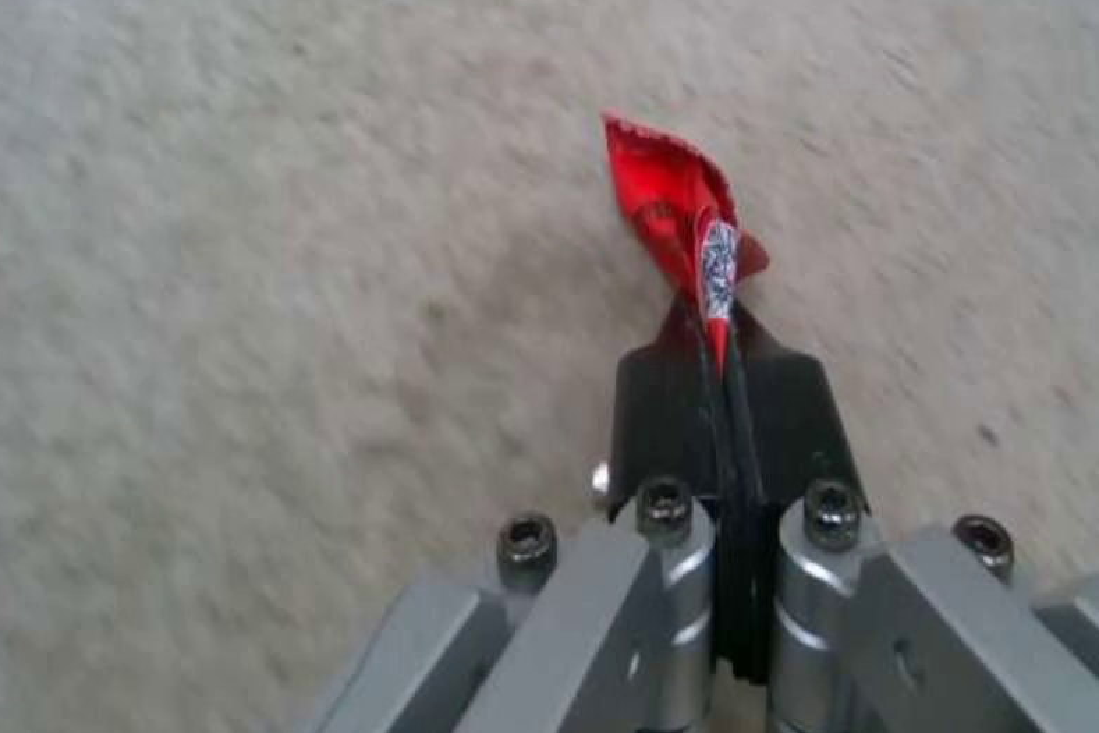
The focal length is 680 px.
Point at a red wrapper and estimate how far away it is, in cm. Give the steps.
Position in the image: (674, 194)
Endpoints: (649, 252), (732, 201)
Size in pixels = √((732 − 649)² + (252 − 201)²) = 97 px
Actual size ≈ 2.1 cm
Depth = focal length × actual size ÷ size in pixels = 680 × 2.1 ÷ 97 = 14.7 cm
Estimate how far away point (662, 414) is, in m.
0.115
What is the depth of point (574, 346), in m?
0.173
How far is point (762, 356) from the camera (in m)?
0.126
